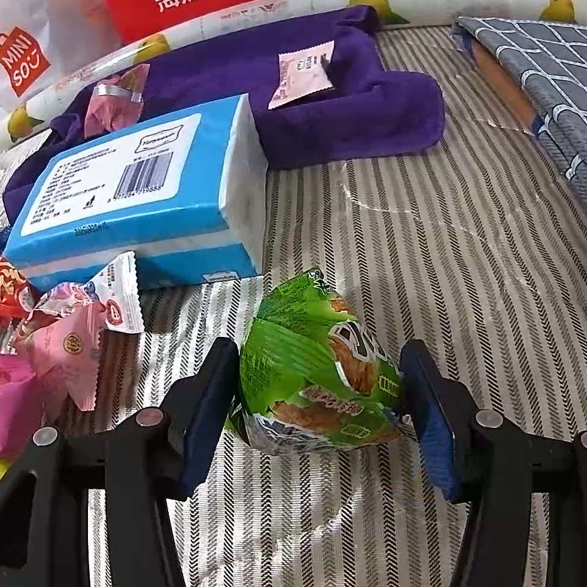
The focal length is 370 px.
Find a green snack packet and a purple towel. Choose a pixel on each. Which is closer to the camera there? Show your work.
Green snack packet: pixel (317, 381), depth ≈ 8.6 cm
Purple towel: pixel (377, 110), depth ≈ 20.7 cm
Compare the depths: 8.6 < 20.7
Closer to the camera: green snack packet
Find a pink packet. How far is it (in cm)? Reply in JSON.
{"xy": [61, 351], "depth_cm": 14.0}
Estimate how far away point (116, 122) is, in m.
0.278
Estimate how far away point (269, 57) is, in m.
0.339
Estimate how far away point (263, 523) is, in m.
0.115
